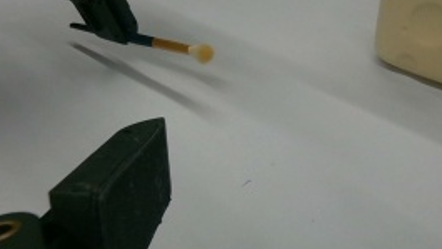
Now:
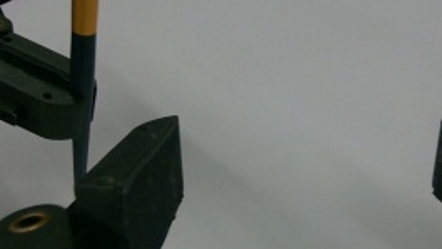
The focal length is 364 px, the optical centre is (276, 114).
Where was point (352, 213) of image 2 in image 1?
[278, 69]
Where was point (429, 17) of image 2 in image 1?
out of view
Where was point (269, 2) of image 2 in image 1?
out of view
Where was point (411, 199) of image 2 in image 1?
[322, 61]
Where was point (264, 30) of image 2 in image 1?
out of view
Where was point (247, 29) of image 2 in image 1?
out of view
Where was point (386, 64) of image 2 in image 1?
out of view
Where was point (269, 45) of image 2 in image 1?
out of view
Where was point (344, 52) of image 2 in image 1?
out of view
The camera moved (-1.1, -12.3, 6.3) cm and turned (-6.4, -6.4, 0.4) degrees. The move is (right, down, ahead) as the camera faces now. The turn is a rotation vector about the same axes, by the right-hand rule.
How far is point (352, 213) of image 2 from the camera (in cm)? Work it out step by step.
Match in image 1: (278, 69)
Lens distortion: small
With the camera's turn undone = (278, 69) rotated by (6.4, 6.4, -0.4) degrees = (319, 26)
Parallax in y = 26 - 213 = -187 px
Pixels from centre = 26 - 114 = -88 px
Depth = (focal length * move down - pixels from centre * move ahead) / parallax = (364 * (-12.3) - (-88) * 6.3) / (-187) = (-4477.2 - (-554.4)) / (-187) = -3922.8 / (-187) = 21.0 cm
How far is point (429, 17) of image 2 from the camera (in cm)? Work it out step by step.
Match in image 1: out of view, so can't triangulate
Depth by eye: about 32.6 cm
